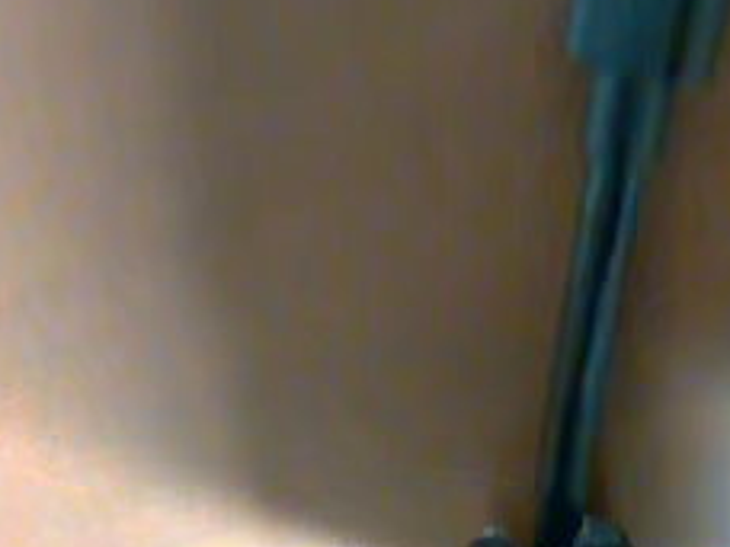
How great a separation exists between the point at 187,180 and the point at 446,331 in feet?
0.086

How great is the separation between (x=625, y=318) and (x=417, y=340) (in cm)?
1.9

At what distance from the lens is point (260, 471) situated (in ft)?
0.334

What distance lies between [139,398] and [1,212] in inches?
0.83

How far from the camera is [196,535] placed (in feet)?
0.349

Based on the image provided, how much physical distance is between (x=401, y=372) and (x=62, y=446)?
0.036 meters

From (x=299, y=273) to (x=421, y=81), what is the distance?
2.1cm

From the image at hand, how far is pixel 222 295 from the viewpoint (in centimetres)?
9.7

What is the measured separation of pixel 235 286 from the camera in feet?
0.315

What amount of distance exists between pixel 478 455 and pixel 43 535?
0.047 m

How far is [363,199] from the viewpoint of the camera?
0.090 metres

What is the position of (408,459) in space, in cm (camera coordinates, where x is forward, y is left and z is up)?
(9.7, -0.4, -1.7)

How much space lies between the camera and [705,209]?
3.16 inches

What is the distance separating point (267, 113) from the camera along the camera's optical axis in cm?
8.9

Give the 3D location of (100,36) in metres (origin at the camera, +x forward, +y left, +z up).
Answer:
(0.092, 0.022, 0.020)

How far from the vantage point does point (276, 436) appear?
100 millimetres

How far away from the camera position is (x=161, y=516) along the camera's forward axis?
0.107 m

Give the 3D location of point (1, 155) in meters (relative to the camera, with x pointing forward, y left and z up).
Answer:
(0.098, 0.032, 0.011)
